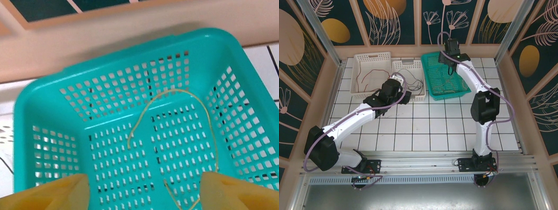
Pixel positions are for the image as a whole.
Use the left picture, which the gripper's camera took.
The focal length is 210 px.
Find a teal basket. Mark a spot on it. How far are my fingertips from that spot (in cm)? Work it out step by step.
Where the fingertips would meet: at (144, 183), depth ≈ 9.3 cm
Teal basket: at (129, 88), depth ≈ 28.0 cm
Ahead = object depth - fingertip depth = 28.0 - 9.3 = 18.7 cm
Right of the fingertips ≈ -1.6 cm
Down from the fingertips ≈ -5.8 cm
Total distance = √(ahead² + right² + down²) = √(18.7² + (-1.6)² + (-5.8)²) = 19.6 cm
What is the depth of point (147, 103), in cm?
31.4
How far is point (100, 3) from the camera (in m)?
0.261
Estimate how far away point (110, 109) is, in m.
0.306
